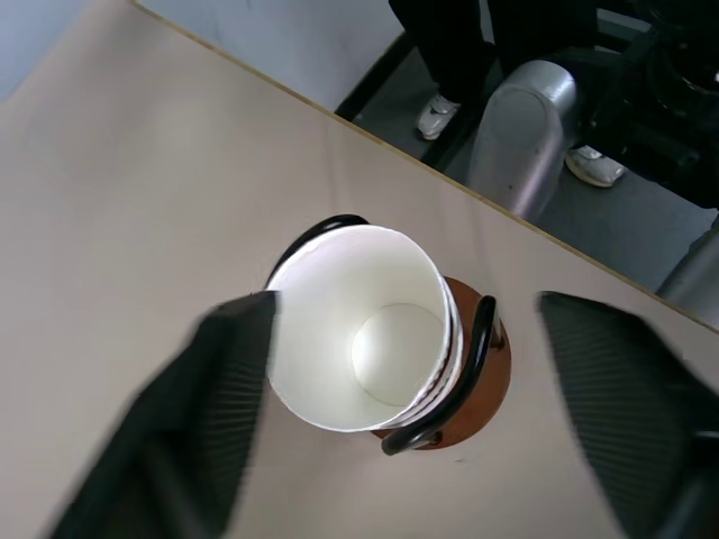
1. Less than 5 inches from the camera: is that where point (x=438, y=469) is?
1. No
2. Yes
1
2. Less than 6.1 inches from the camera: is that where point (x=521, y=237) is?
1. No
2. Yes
1
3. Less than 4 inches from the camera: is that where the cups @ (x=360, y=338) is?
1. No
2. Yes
1
